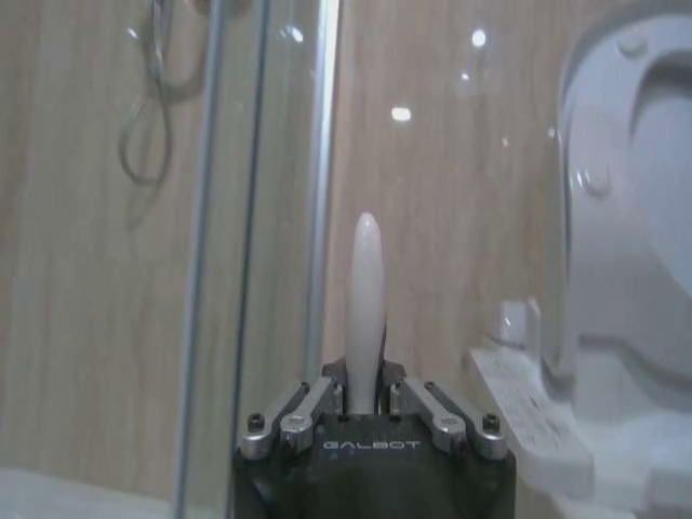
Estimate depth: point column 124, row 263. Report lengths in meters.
That's 0.901 m.
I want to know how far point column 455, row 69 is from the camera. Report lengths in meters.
Roughly 0.850 m from the viewpoint.
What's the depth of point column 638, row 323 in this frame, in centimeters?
I'd estimate 44.4 cm.
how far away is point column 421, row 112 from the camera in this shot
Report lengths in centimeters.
Around 84.4 cm.
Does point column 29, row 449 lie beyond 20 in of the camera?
yes
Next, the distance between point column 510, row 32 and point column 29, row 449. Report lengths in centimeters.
Approximately 143.7 cm.
